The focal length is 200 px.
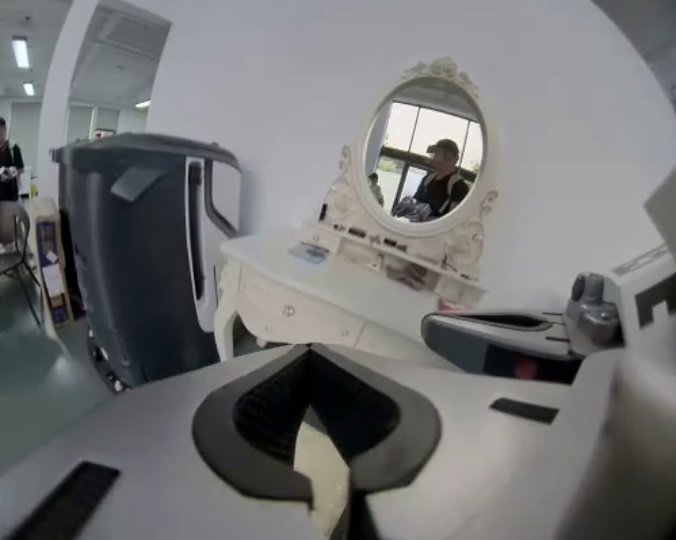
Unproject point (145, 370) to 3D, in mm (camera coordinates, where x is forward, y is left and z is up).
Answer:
(564, 732, -424)

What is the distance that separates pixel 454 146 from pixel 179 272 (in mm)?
1029

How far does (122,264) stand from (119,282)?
0.063 metres

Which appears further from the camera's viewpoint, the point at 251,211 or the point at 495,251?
the point at 251,211

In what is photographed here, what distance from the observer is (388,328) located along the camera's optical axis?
0.480 metres

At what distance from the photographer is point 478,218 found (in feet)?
1.774

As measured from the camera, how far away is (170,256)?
1.821 ft

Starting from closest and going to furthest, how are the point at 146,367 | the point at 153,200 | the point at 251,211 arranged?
the point at 153,200 < the point at 146,367 < the point at 251,211

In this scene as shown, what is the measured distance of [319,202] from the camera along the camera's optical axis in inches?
31.98

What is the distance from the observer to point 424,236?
62.3 cm

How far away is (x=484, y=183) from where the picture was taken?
525 millimetres

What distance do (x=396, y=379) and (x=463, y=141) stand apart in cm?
72.3

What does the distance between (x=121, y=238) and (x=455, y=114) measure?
1.052 metres

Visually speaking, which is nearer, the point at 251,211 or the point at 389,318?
the point at 389,318

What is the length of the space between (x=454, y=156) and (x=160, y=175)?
88.3 centimetres

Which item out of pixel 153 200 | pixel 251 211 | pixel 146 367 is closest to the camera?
pixel 153 200

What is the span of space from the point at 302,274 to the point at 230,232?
1.579 ft

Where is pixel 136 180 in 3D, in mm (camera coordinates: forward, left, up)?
(344, 514, 222)

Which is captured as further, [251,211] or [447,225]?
[251,211]

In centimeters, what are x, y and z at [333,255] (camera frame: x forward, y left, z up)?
(76.6, 1.5, 5.6)

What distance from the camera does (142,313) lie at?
0.515 metres

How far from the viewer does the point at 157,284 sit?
0.545 meters

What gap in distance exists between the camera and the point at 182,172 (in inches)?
18.95
